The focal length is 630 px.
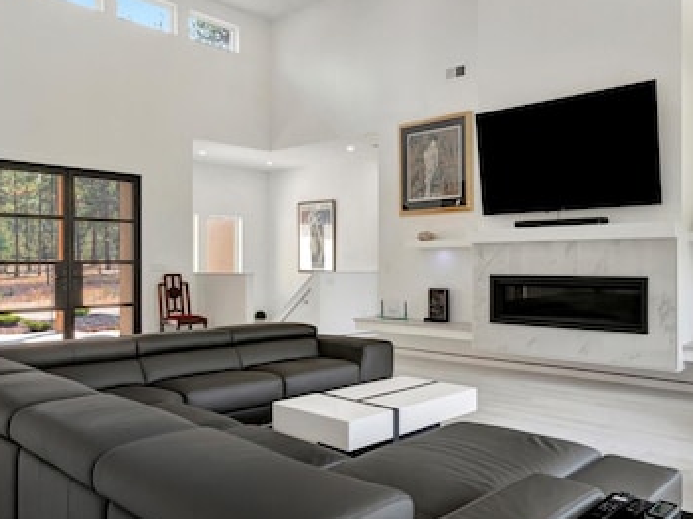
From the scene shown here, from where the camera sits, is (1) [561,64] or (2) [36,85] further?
(2) [36,85]

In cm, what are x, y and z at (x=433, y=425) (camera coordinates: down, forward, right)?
(102, 380, 54)

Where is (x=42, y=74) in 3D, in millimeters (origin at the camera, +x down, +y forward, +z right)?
(-2179, 7895, -3532)

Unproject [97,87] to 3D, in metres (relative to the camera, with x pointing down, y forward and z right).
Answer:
(-2.15, 8.36, -3.08)

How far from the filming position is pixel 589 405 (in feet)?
16.5

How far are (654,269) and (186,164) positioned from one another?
6.51 meters

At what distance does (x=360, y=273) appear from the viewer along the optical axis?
31.9ft

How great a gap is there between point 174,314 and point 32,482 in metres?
6.67

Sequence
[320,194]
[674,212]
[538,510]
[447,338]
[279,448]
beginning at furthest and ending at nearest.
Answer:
[320,194], [447,338], [674,212], [279,448], [538,510]

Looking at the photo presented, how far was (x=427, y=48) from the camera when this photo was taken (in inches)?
307

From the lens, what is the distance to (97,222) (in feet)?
28.1

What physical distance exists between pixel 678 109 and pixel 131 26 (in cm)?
684

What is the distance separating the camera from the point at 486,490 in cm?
208

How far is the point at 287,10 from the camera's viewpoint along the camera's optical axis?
9.68m

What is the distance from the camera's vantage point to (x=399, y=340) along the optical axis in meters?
8.28

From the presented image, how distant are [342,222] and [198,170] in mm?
2733

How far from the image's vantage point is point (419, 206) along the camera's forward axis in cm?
787

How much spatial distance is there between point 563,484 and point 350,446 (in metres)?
1.55

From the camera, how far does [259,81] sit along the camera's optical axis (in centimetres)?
999

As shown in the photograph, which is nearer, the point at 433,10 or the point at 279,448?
the point at 279,448

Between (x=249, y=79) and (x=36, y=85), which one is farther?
(x=249, y=79)

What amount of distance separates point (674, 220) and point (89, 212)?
6913 millimetres

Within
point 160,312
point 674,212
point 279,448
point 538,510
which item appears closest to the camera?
point 538,510
